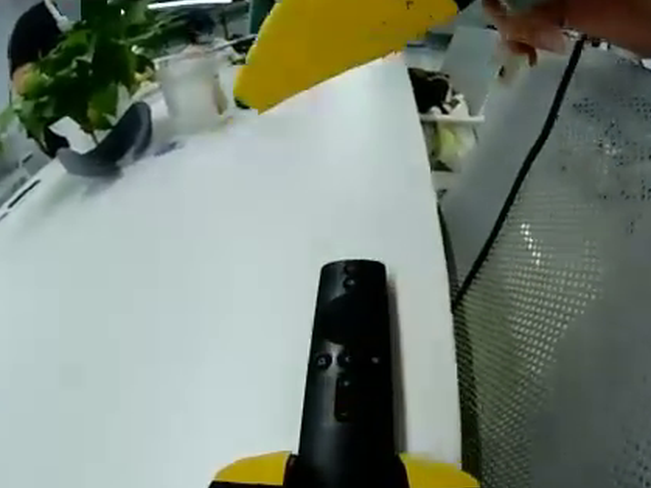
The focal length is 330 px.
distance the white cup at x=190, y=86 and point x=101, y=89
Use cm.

approximately 16.0 cm

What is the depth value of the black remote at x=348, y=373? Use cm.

approximately 11.8 cm

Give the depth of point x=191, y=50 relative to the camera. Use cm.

approximately 42.5 cm

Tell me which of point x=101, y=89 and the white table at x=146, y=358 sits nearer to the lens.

the white table at x=146, y=358

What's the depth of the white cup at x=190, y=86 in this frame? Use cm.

approximately 44.1 cm

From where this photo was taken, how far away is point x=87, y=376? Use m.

approximately 0.159 m

